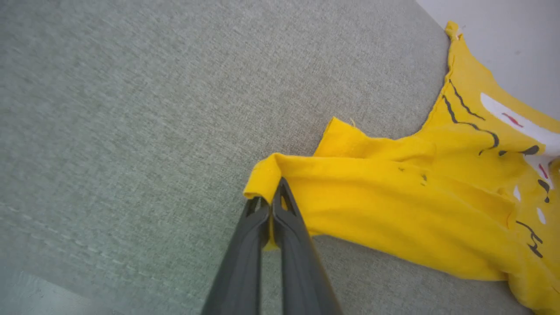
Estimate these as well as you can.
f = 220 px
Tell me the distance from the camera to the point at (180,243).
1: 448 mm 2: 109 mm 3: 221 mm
2
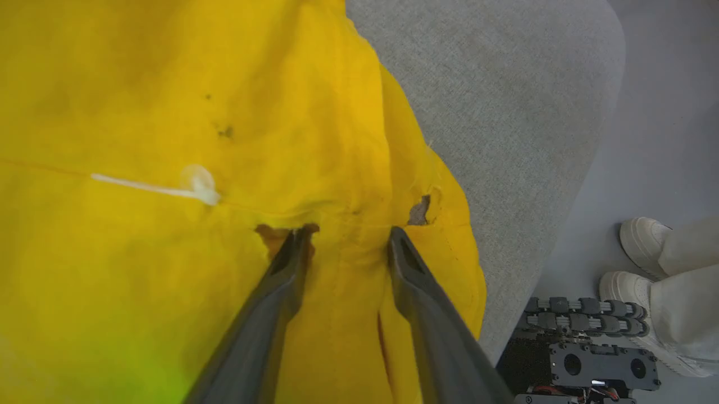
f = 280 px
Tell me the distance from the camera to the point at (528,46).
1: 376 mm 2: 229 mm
2
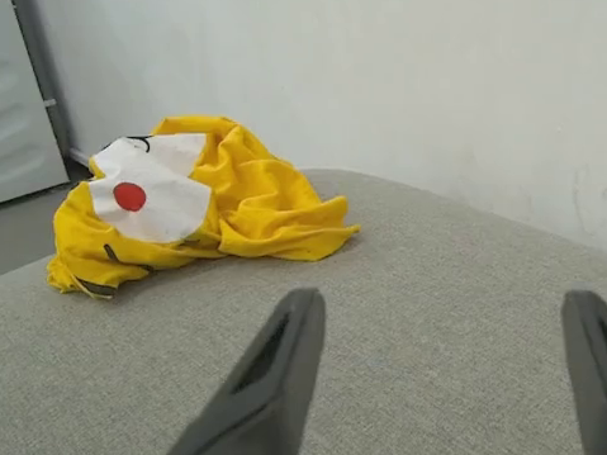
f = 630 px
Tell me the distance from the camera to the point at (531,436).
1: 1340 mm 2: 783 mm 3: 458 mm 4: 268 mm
4
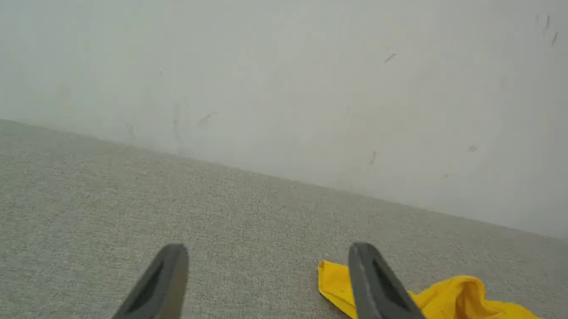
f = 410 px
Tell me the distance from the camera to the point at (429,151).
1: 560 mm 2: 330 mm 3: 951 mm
1
